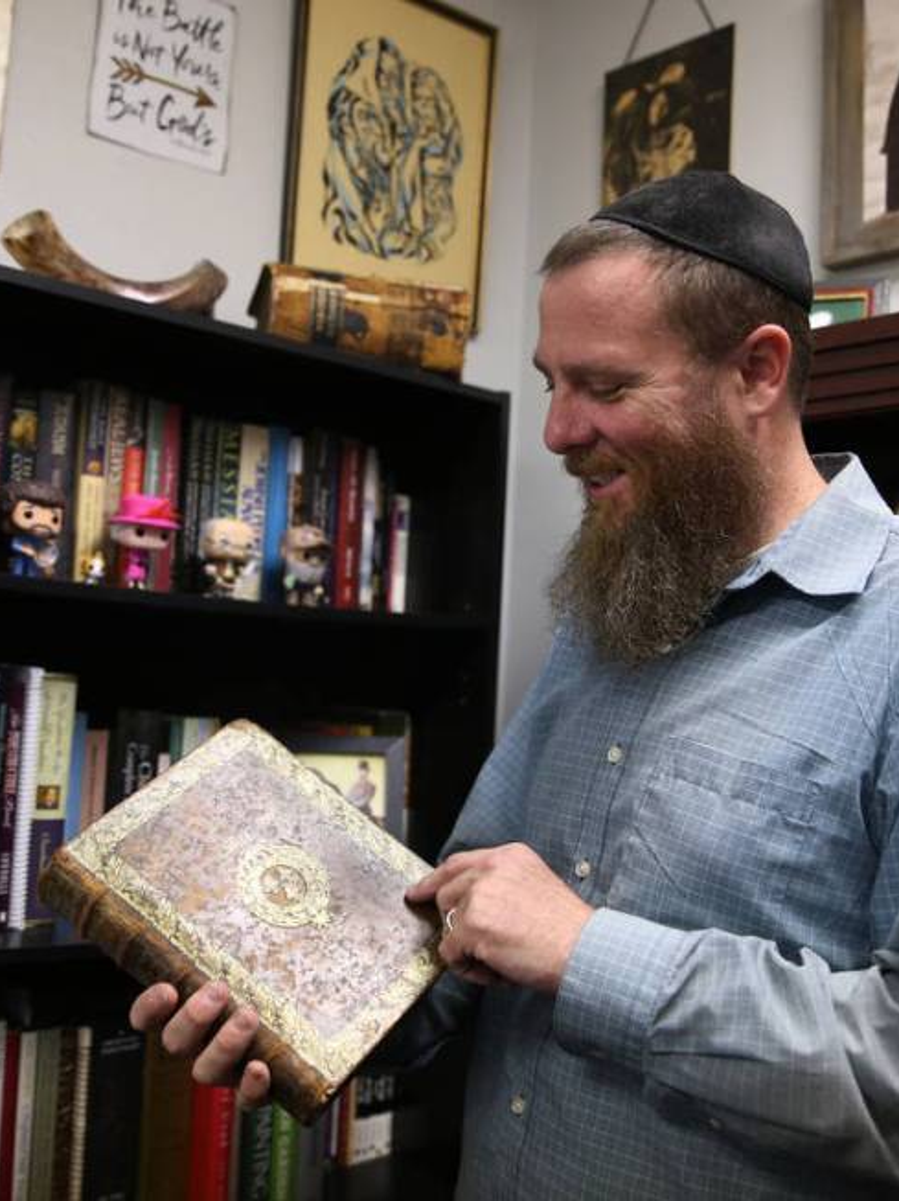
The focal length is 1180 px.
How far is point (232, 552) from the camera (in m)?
1.640
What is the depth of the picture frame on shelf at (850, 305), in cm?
174.1
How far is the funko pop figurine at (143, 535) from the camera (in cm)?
156.1
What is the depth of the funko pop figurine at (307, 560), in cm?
175.4
